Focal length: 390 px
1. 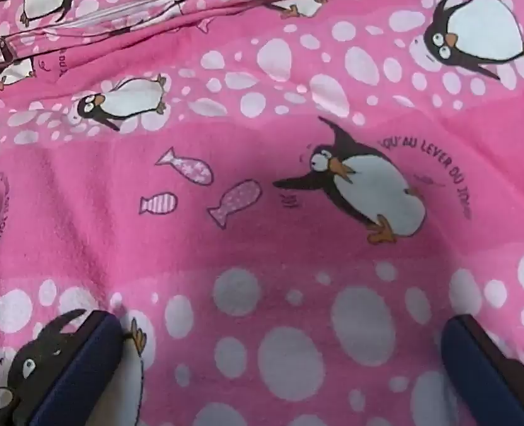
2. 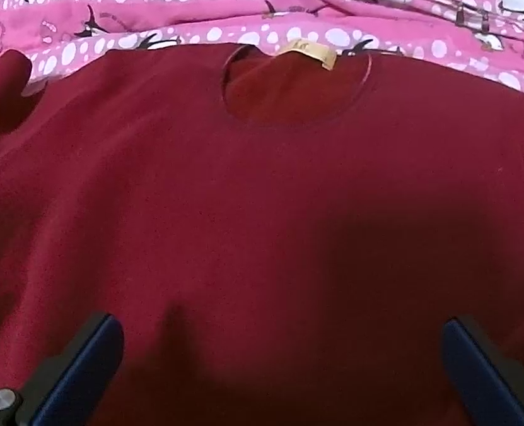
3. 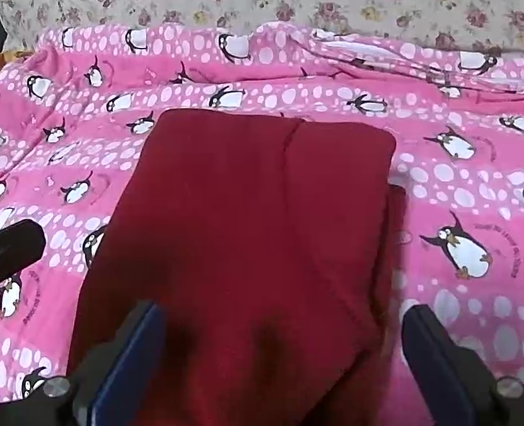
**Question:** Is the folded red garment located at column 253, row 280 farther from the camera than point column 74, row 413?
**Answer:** yep

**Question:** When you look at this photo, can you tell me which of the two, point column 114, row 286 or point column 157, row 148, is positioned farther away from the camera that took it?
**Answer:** point column 157, row 148

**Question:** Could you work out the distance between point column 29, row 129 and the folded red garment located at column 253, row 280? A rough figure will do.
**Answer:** 555 mm

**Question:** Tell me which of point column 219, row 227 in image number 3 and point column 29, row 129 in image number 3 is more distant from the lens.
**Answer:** point column 29, row 129 in image number 3

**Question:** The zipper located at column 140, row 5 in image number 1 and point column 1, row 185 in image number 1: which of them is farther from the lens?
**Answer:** the zipper located at column 140, row 5 in image number 1

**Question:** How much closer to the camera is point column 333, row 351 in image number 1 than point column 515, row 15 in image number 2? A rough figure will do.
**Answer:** 154 mm

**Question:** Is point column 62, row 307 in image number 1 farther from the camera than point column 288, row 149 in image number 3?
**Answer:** nope

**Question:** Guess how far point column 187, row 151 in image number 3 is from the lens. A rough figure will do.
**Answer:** 284 mm

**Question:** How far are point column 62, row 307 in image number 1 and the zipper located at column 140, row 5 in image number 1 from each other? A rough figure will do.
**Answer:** 172 mm

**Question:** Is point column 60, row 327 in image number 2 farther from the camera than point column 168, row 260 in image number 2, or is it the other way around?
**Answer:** point column 168, row 260 in image number 2

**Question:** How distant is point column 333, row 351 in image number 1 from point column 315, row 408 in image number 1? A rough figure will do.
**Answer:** 17 mm

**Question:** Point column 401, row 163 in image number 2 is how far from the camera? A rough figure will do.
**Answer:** 181 mm

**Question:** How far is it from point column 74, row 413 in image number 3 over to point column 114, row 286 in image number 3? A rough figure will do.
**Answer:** 160 mm

